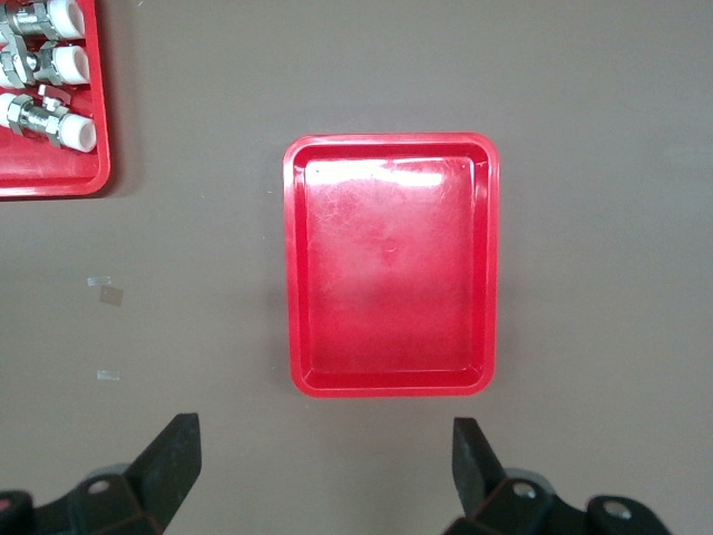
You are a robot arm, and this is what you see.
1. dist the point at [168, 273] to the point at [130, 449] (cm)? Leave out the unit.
26.1
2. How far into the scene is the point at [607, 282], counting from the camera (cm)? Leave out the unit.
56.9
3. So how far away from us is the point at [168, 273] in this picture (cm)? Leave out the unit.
57.1
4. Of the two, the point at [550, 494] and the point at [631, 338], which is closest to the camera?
point at [550, 494]
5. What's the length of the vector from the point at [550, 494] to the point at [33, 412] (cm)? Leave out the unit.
71.9
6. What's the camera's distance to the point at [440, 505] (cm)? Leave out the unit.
61.1
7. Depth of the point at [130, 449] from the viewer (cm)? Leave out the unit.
60.3
